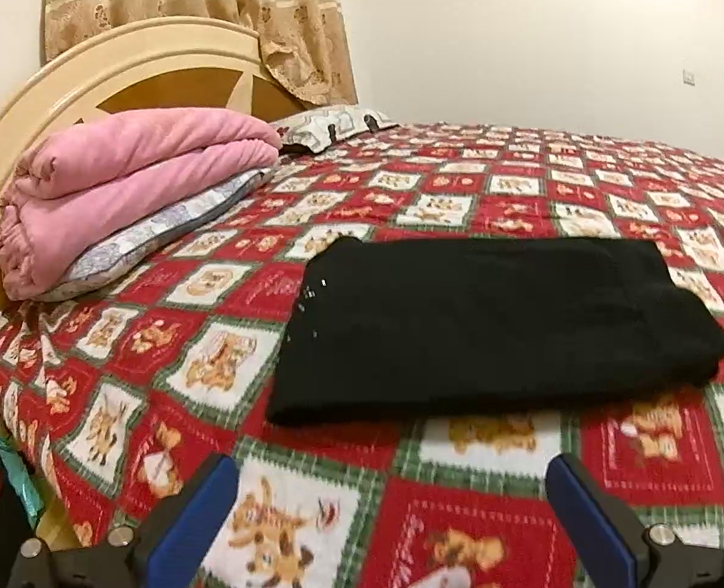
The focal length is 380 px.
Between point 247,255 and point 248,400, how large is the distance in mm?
227

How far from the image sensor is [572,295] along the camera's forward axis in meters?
0.209

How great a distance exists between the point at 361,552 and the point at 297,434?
7.8 cm

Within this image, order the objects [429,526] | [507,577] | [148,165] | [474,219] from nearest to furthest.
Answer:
[507,577], [429,526], [474,219], [148,165]

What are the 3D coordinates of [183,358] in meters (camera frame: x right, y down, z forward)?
(-0.144, 0.047, 0.272)

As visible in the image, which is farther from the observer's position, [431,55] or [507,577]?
[431,55]

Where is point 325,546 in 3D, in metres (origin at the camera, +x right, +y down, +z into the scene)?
(-0.020, 0.119, 0.148)

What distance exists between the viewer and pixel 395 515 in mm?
153

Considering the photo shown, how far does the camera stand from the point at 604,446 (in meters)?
0.152

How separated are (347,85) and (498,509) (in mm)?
1910

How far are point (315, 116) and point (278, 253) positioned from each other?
0.810 metres

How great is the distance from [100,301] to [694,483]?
601 millimetres

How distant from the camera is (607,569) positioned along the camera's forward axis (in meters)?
0.054

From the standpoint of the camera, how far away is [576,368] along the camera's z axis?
0.169m

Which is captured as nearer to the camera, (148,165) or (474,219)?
(474,219)

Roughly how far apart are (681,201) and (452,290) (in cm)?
58.5

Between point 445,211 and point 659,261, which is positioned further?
point 445,211

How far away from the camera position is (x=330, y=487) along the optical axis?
17.1 cm

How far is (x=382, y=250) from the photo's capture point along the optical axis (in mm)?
281

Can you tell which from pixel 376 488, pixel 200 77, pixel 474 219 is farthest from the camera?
pixel 200 77

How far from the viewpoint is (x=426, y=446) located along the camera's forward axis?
0.177 m

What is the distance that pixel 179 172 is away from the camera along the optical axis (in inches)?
20.94

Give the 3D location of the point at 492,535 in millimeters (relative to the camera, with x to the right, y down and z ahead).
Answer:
(58, 107, 134)
